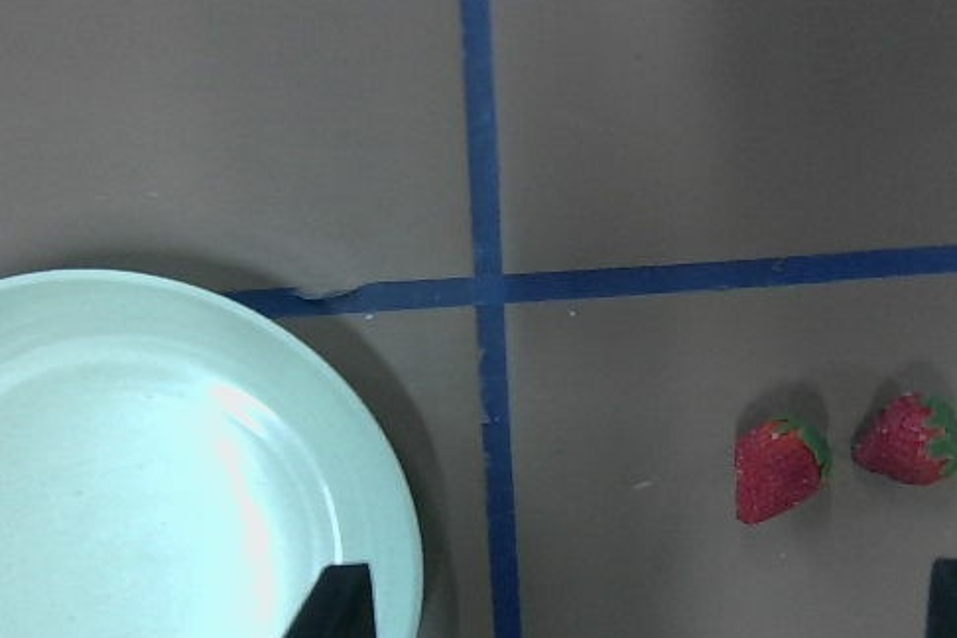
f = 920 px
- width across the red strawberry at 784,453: 3 centimeters
